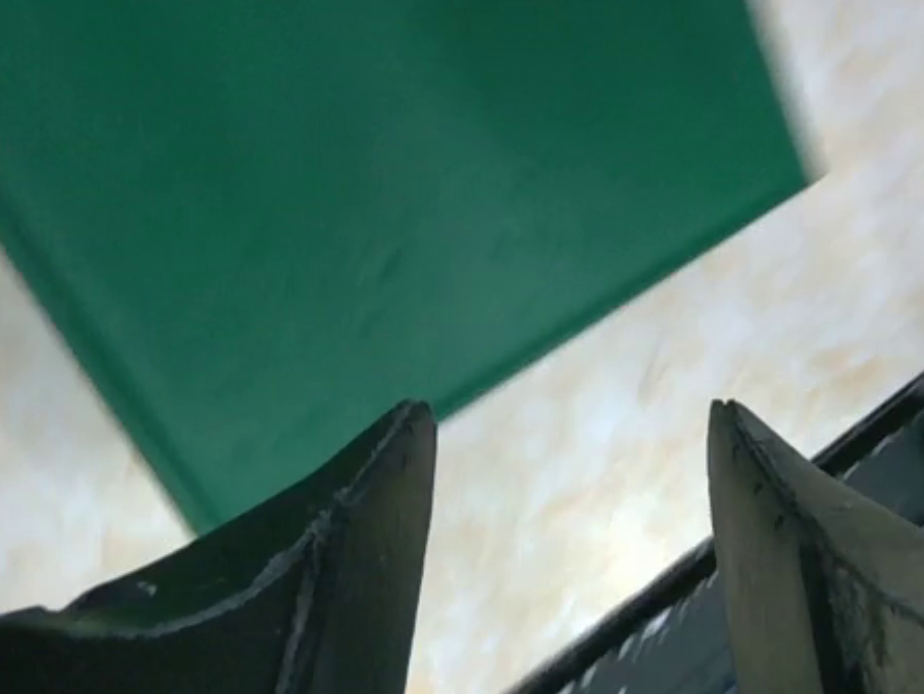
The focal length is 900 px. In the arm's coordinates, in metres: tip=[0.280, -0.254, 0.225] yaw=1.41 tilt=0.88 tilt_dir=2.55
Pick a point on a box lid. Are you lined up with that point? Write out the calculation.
Box lid: pixel (297, 119)
Where the gripper would land if lowered straight down: (384, 338)
Error right in the image ≈ -0.023 m
Error up in the image ≈ 0.059 m
Image right, in the arm's axes = (cos(yaw), sin(yaw)) = (cos(1.41), sin(1.41)) = (0.160, 0.987)
Image up, in the arm's axes = (-sin(yaw), cos(yaw)) = (-0.987, 0.160)
Move = error right × image right + error up × image up = -0.023 × (0.160, 0.987) + 0.059 × (-0.987, 0.160) = (-0.062, -0.013) m
Target = tip + move = (0.280, -0.254) + (-0.062, -0.013) = (0.218, -0.267) m
Distance to move = √((-0.062)² + (-0.013)²) = 0.063 m
Lined up (within 0.02 m)? 0.063 ≥ 0.02, so no
